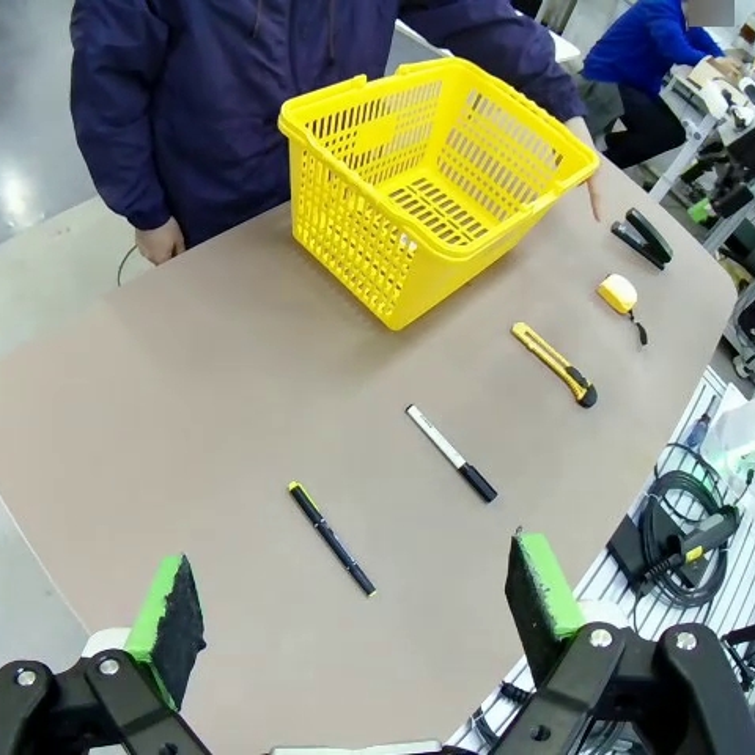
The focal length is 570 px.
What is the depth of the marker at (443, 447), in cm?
62.1
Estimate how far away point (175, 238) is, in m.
0.84
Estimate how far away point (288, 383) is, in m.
0.61
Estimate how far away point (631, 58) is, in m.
2.04
